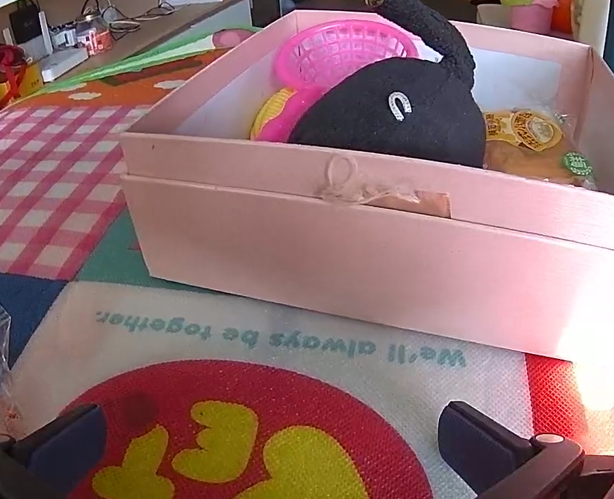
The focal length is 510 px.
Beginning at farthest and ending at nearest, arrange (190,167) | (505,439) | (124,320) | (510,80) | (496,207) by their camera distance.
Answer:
(510,80) > (124,320) > (190,167) > (496,207) > (505,439)

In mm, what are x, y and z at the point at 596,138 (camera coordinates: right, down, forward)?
(159, -63, 243)

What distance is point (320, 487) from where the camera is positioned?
13.6 centimetres

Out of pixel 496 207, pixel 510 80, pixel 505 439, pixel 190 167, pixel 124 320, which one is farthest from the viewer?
pixel 510 80

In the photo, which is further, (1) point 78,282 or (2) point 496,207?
(1) point 78,282

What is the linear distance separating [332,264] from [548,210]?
74 mm

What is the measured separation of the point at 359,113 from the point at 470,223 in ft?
0.170

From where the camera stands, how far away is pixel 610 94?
8.59 inches

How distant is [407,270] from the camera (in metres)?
0.163

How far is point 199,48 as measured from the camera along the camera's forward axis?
1.533 feet

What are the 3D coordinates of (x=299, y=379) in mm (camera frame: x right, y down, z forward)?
(-2, 44, 168)

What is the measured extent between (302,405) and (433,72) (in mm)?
126

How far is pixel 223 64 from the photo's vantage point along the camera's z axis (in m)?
0.235

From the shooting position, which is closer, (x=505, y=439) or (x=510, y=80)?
(x=505, y=439)

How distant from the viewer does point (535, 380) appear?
0.160m

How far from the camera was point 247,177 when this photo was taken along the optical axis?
0.534 ft

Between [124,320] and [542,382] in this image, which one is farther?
[124,320]

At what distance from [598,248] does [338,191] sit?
0.268 feet

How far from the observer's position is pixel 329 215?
160 mm

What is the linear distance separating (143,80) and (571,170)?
0.353 m

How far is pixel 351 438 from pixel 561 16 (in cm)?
112.9

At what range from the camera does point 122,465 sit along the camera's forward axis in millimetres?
142

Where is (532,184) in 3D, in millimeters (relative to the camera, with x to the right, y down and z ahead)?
(63, -19, 133)
